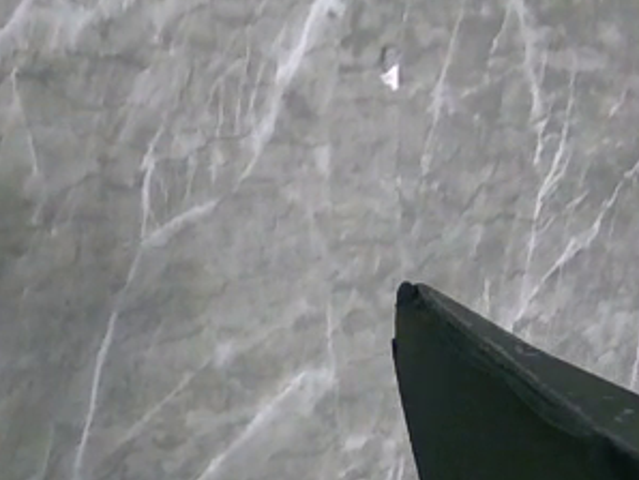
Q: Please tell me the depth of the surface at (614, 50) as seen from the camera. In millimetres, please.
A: ~424 millimetres.
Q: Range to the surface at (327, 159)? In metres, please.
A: ~0.290 metres.
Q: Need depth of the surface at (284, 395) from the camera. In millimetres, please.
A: ~279 millimetres.
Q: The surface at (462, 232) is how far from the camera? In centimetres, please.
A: ~34.3 centimetres.
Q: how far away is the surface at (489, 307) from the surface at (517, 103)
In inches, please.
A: ~3.4 inches.
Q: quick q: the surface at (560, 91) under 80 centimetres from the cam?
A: Yes.
